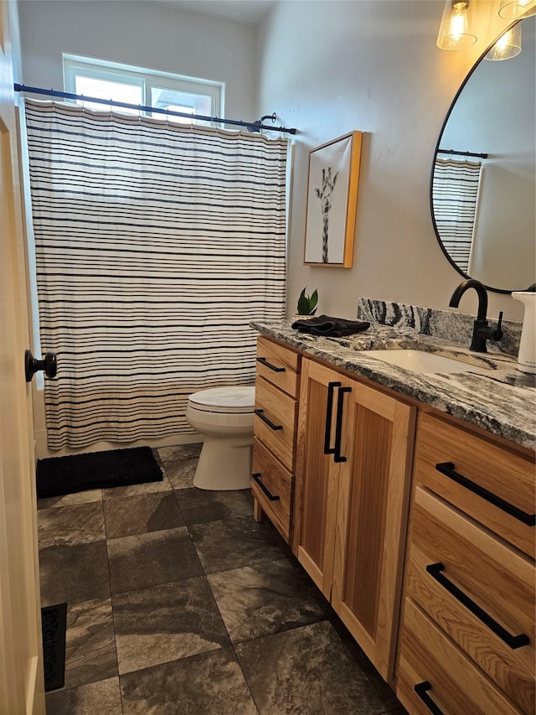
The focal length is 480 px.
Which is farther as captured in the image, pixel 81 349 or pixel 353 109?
pixel 81 349

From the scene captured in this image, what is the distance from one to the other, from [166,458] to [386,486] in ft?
6.30

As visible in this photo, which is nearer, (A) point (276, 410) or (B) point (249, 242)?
(A) point (276, 410)

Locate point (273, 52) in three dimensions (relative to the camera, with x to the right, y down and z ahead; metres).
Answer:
(0.03, -1.91, 2.99)

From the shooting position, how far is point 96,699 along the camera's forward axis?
1.29 metres

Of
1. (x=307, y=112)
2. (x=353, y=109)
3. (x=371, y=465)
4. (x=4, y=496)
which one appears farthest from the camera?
(x=307, y=112)

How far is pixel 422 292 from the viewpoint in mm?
1858

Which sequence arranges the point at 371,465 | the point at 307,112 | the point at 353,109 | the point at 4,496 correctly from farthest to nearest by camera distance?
the point at 307,112 > the point at 353,109 > the point at 371,465 > the point at 4,496

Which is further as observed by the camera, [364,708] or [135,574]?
[135,574]

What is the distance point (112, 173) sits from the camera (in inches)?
103

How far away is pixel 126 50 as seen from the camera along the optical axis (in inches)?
116

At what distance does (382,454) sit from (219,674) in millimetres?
815

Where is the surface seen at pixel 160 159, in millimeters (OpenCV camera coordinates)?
(-607, -1115, 2693)

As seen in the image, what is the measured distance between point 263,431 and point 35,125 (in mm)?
1928

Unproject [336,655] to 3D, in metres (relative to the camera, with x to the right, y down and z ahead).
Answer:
(0.21, 0.91, 1.46)

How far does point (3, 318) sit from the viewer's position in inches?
29.8

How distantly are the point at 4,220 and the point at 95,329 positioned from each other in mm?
1991

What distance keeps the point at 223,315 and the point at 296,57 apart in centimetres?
153

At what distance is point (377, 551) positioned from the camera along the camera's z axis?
4.05 ft

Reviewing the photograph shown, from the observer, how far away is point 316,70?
2518mm

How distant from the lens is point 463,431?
36.7 inches

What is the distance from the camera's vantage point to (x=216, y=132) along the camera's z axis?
2764 millimetres

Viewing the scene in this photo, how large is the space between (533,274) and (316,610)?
1299mm
